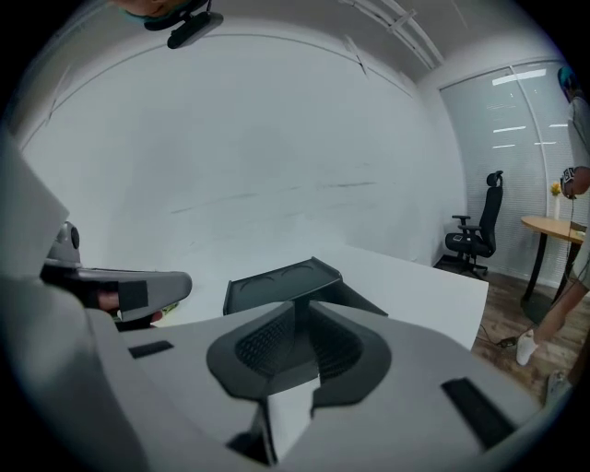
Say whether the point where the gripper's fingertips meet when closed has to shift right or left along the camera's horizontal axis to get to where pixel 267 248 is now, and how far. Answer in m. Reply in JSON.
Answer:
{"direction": "left", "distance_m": 0.112}

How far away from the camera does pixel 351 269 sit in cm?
44.3

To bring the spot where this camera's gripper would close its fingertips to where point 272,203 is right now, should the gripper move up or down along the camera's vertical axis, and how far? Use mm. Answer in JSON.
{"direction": "up", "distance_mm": 173}

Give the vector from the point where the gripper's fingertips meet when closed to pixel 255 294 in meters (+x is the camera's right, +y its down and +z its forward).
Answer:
(-0.079, 0.072, 0.161)

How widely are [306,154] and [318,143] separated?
0.305 feet

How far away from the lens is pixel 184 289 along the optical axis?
0.357 ft

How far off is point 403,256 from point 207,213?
4.267ft

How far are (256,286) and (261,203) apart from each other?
323mm

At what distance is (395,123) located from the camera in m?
0.798

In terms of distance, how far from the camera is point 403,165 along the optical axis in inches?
33.41

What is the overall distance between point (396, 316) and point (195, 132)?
817mm

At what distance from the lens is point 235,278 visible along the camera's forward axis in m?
0.509

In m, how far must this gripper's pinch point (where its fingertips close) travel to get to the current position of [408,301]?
0.310

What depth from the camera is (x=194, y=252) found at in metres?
0.440

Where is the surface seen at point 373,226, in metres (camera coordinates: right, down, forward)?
(0.450, -0.046, 0.764)

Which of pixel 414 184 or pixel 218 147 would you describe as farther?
pixel 414 184

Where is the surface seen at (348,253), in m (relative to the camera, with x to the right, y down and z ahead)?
(0.221, 0.082, 0.577)

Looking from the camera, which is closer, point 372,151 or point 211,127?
point 211,127

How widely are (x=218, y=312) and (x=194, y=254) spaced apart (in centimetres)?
24.5

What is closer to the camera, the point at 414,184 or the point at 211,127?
the point at 211,127

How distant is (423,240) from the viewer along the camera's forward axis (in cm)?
109.9

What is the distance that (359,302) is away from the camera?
217 millimetres

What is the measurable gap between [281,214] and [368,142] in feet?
2.252

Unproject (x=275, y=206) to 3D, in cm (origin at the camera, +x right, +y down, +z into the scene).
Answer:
(-8.8, -10.6, 53.7)

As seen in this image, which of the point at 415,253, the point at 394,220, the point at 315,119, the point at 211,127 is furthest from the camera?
the point at 415,253

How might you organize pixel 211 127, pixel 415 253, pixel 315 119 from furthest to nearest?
pixel 415 253, pixel 315 119, pixel 211 127

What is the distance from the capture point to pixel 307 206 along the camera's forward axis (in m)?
0.588
